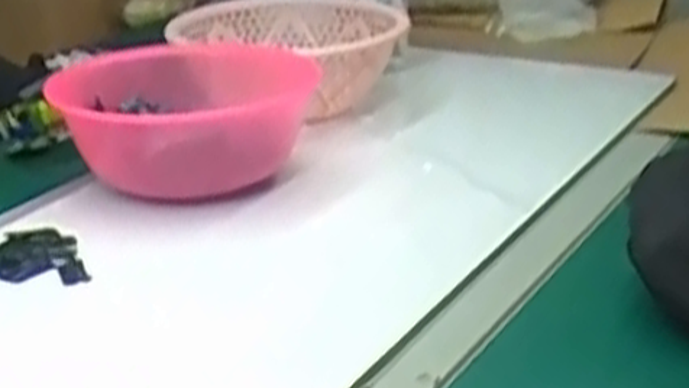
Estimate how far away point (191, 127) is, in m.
0.81
